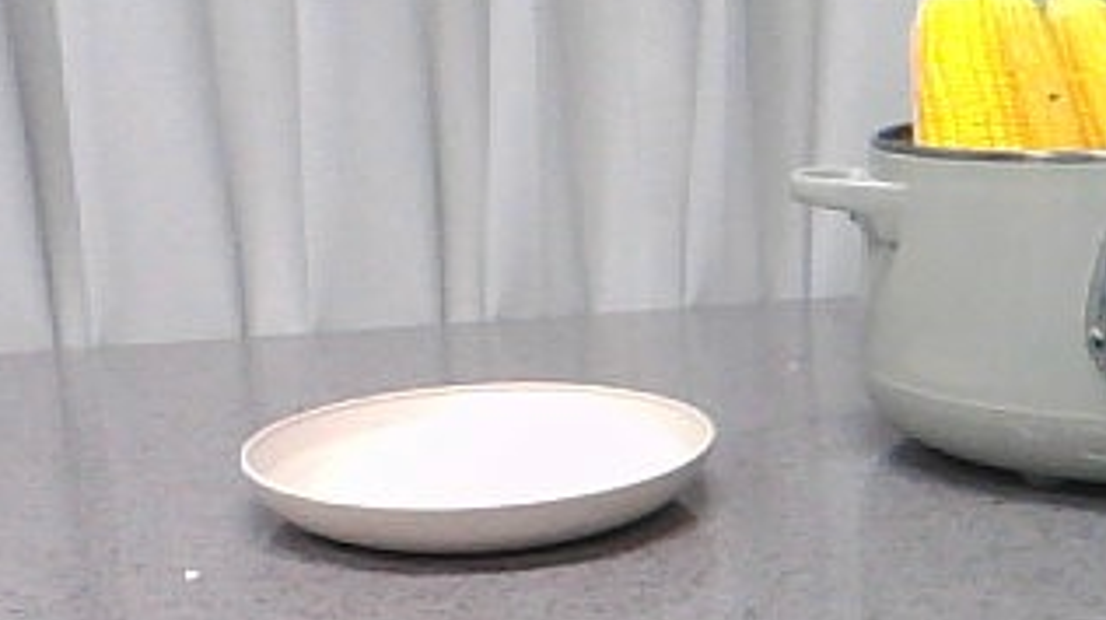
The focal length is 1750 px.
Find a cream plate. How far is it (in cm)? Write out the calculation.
Pixel: (477, 467)
Edge pixels: (243, 467), (698, 467)
Span in pixels = 698 − 243 = 455 px
Real span ≈ 19.1 cm
Distance = focal length × real span / span in pixels = 1750 × 19.1 / 455 = 73.5 cm
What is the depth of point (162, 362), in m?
1.06
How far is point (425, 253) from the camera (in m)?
1.13
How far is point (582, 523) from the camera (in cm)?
64.5
